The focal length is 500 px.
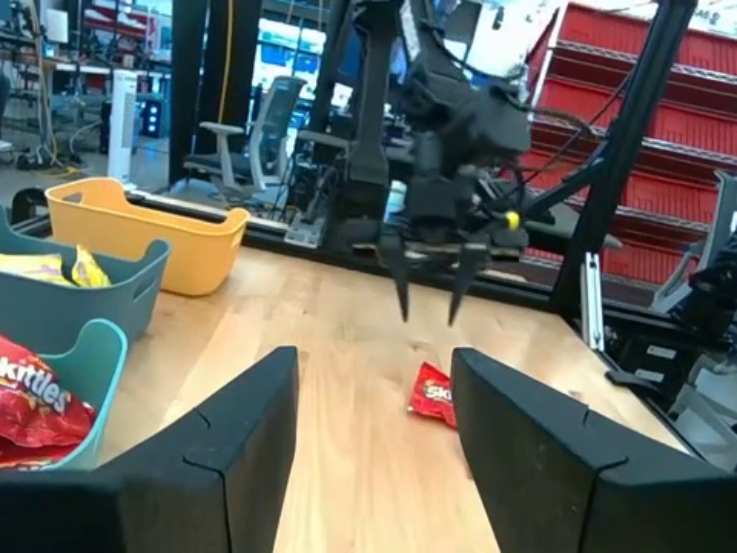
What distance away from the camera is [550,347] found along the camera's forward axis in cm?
66.3

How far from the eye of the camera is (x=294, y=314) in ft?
1.864

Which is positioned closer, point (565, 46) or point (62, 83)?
point (565, 46)

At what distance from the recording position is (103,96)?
13.473 ft

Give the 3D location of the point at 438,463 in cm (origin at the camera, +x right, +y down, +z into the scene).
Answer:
(5.2, 14.2, 37.9)

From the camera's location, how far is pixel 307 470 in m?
0.337

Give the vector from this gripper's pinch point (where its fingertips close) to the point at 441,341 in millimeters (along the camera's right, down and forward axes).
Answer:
(81, 57, 484)

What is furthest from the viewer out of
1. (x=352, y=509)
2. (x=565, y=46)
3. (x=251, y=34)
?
(x=251, y=34)

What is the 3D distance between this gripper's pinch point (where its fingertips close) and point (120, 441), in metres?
0.281

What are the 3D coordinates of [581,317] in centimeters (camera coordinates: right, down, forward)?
(32.4, 6.3, 78.2)

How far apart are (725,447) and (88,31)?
16.572 ft

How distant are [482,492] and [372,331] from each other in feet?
1.589

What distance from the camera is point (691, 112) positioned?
9.211 ft

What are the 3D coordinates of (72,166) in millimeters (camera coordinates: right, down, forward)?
(-2288, -849, 3703)

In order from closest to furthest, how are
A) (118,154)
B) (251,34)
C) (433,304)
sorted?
(433,304), (251,34), (118,154)

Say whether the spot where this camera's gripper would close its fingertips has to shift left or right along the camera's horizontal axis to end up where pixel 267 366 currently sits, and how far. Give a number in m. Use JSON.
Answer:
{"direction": "left", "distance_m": 0.022}

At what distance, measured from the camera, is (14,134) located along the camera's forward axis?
12.116ft

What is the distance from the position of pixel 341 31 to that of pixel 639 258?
2638 mm

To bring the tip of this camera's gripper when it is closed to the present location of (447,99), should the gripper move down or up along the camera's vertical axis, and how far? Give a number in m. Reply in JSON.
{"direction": "up", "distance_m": 0.203}

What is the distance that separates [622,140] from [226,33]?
2965 millimetres

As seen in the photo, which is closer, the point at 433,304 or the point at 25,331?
the point at 25,331

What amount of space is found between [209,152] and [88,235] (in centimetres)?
300.3

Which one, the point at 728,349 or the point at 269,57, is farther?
the point at 269,57

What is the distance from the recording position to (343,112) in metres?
1.194

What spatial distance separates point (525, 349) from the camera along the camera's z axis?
641mm

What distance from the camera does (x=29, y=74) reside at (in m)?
3.642

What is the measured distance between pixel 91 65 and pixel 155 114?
596 millimetres
